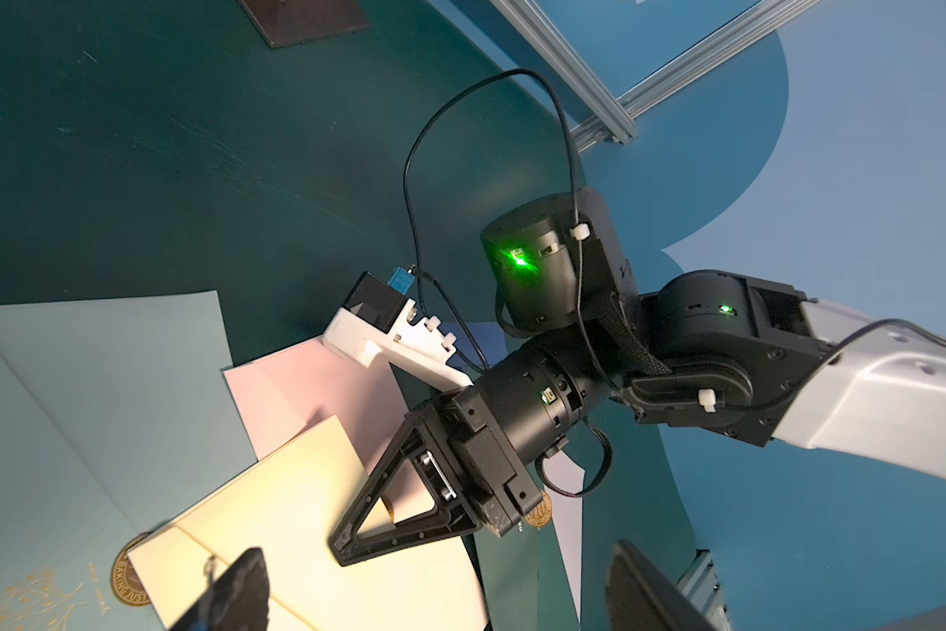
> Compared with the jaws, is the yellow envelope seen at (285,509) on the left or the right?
Left.
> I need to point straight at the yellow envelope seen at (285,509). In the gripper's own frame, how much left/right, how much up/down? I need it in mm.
Left 80 millimeters, down 99 millimeters.
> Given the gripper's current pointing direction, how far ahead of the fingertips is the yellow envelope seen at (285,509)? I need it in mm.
92 millimeters.
